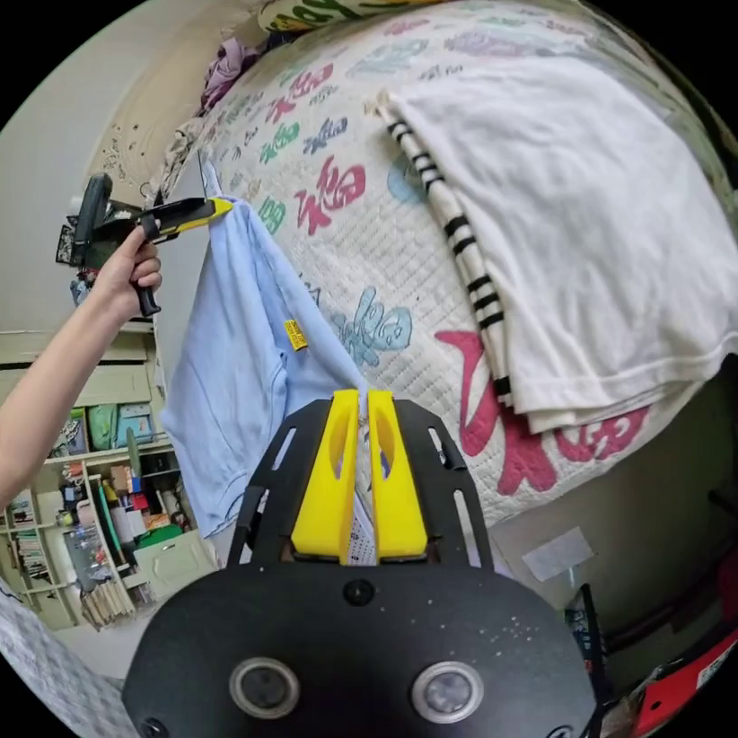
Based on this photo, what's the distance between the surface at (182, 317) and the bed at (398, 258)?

~0.690 metres

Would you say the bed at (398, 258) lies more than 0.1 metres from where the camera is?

Yes.

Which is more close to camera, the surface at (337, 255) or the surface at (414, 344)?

The surface at (414, 344) is closer.

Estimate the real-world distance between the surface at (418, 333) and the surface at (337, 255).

About 0.171 metres apart.

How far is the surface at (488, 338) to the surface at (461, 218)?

Looks like 0.135 metres.

